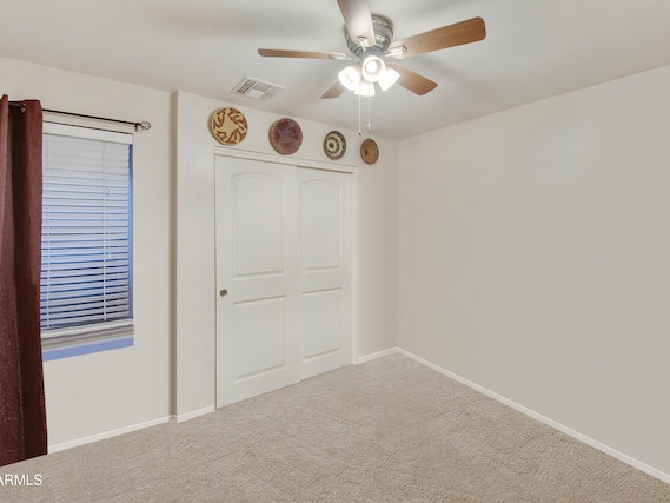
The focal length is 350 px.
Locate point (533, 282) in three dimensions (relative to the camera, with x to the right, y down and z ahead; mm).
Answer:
(1490, 229, 2596)

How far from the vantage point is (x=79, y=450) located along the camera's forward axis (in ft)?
7.12

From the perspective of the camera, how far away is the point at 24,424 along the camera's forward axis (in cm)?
201

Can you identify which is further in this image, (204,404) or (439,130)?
(439,130)

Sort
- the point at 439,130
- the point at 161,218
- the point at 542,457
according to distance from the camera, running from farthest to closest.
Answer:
the point at 439,130, the point at 161,218, the point at 542,457

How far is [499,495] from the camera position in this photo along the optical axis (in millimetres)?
1819

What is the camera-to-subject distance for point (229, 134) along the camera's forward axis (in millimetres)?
2663

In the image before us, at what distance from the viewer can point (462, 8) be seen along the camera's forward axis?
1517 mm

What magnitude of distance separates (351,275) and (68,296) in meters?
2.30

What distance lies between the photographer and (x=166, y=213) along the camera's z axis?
2513 mm

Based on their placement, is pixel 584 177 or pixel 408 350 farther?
pixel 408 350

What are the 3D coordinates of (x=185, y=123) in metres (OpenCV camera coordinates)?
(-1.08, -0.93, 2.49)

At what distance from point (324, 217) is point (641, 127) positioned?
7.72 ft

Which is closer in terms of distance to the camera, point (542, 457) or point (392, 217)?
point (542, 457)

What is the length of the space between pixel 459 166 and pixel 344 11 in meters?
2.15

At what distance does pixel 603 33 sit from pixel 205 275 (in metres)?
2.76

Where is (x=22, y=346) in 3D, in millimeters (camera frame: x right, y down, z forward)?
(-1813, 554, 2008)

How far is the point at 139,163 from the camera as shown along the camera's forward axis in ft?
7.87

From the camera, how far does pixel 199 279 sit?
2.59 m

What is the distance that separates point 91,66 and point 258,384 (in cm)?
253

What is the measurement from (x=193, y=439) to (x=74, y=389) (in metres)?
0.82

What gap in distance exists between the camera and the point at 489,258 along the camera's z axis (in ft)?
9.54

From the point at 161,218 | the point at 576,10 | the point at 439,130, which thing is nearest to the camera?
the point at 576,10
